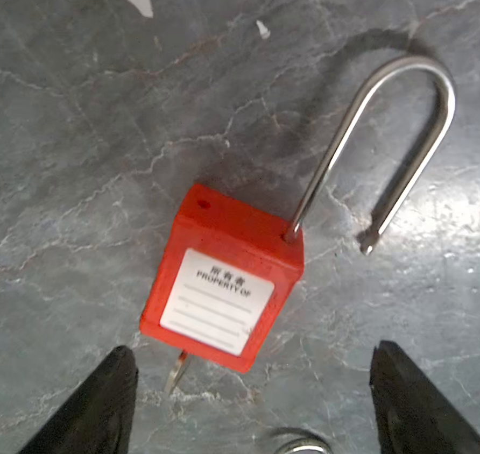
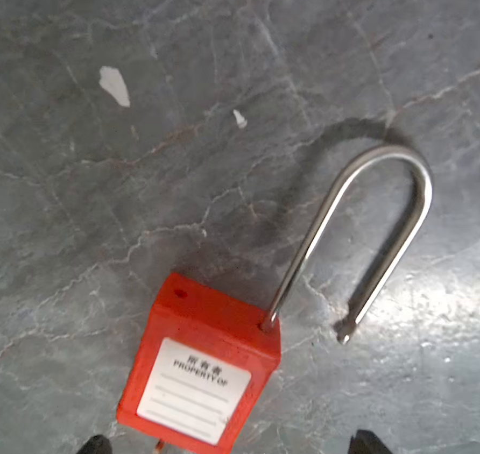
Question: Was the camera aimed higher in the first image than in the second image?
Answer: No.

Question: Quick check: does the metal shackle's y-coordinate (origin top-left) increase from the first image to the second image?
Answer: Yes.

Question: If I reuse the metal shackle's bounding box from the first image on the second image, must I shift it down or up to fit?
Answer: Down.

